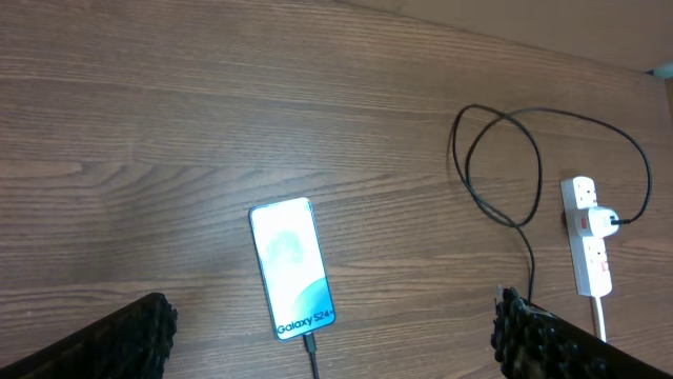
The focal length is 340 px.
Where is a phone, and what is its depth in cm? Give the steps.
Location: (281, 220)
Edge pixels: (278, 203), (307, 331)
Span in the image = √((307 − 278)² + (331 − 203)²) = 131 px
Actual span ≈ 15.6 cm
Distance from the camera = focal length × actual span / span in the image = 340 × 15.6 / 131 = 40.5 cm
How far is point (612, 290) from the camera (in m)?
0.632
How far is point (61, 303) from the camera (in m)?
0.330
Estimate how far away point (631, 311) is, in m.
0.643
